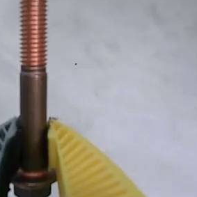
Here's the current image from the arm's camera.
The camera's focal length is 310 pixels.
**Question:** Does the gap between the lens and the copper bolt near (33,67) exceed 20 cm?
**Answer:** No

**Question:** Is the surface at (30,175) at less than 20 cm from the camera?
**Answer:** Yes

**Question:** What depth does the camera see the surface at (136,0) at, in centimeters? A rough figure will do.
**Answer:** 18 cm

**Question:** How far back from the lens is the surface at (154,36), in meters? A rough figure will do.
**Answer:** 0.18 m

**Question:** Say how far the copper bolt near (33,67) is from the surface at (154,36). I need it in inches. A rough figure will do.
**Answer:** 4 in

